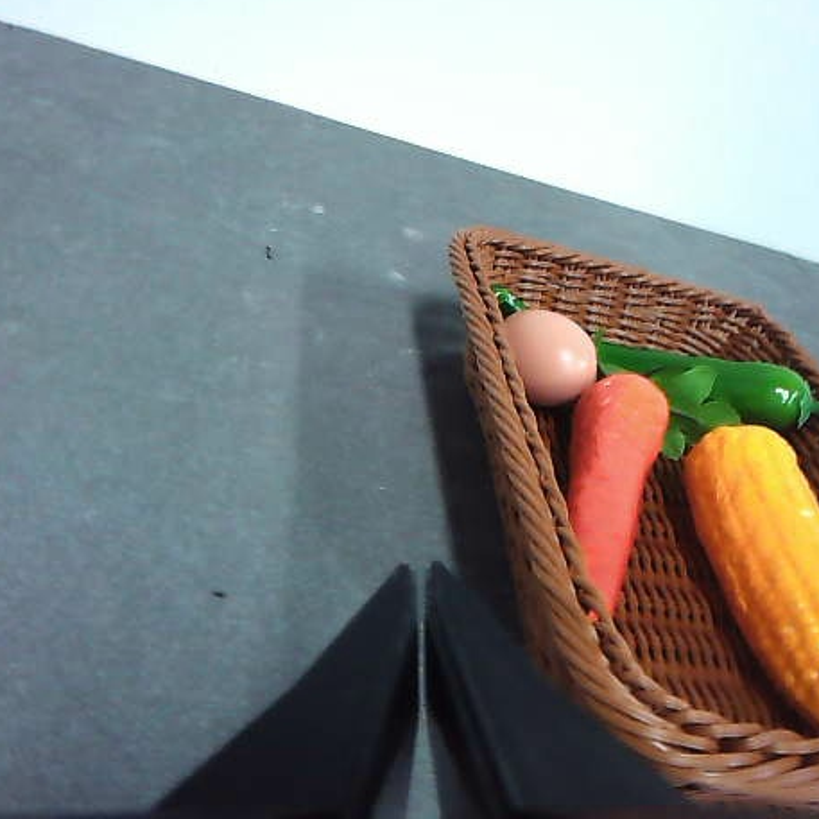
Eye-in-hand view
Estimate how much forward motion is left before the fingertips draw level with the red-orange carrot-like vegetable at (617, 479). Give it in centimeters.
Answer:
17.2
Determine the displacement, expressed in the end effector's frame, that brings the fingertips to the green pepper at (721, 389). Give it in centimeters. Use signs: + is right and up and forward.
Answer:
+14.2, -6.6, +26.2
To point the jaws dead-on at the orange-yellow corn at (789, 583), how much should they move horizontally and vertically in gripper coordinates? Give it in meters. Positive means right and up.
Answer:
+0.124, -0.089
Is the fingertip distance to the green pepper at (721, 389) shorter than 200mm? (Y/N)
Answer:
N
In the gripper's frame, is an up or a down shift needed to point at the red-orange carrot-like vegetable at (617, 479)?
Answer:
down
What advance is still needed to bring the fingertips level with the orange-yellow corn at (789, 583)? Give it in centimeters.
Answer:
13.4
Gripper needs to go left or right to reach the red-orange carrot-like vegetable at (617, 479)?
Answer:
right
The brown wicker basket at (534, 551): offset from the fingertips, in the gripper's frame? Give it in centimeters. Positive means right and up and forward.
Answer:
+3.1, -5.3, +9.5
